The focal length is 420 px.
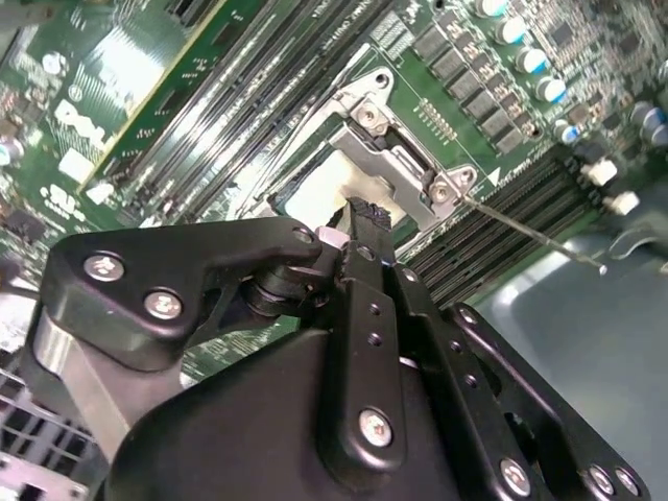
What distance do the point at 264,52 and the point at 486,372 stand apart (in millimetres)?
131

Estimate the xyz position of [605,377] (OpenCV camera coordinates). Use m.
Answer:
(0.103, 0.048, 0.154)

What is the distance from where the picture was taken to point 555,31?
0.152 metres

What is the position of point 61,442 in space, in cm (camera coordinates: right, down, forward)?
(-12.7, 9.1, 19.1)

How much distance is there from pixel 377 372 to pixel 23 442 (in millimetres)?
187

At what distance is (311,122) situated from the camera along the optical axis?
0.548 feet

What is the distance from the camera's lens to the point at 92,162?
0.576ft

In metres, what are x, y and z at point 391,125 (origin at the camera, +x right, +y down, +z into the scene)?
(0.024, -0.050, 0.167)

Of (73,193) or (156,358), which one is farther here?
(73,193)

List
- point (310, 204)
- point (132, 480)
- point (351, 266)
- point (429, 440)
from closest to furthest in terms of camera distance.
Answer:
point (132, 480) → point (429, 440) → point (351, 266) → point (310, 204)

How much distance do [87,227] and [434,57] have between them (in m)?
0.169

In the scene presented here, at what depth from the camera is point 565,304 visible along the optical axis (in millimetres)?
186

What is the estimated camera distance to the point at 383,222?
153 millimetres

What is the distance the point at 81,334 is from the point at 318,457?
0.042 metres

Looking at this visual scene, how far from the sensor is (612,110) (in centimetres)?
16.8

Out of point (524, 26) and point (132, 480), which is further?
point (524, 26)

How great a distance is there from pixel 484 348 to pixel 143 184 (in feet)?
0.485

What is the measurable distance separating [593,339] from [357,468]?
149 millimetres

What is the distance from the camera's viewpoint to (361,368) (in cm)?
7.3

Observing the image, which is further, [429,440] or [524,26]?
[524,26]

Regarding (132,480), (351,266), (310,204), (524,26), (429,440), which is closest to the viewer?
(132,480)

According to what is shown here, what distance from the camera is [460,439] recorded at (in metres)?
0.072

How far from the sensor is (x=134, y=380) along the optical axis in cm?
6.5
